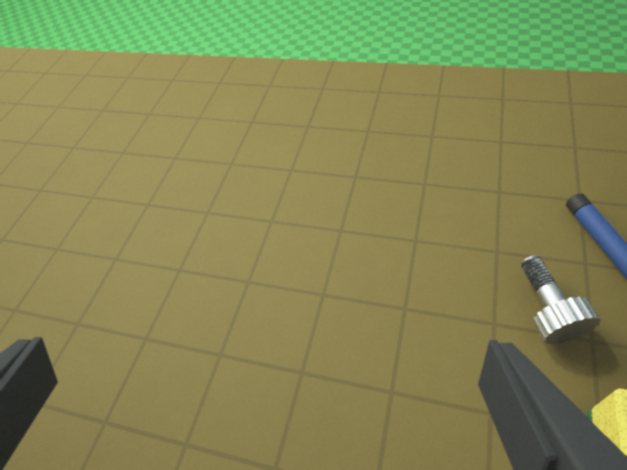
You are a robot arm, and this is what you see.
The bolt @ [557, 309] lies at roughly 22.9cm from the camera.
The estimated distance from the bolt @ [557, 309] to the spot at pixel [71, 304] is 29.0cm.
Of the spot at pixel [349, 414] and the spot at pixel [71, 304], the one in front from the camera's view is the spot at pixel [349, 414].
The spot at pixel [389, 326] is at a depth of 26.4cm.
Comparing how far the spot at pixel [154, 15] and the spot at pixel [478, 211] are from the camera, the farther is the spot at pixel [154, 15].
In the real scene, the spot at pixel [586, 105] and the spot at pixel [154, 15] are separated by 184.9cm, point to point.
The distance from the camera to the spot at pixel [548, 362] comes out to 24.1cm.
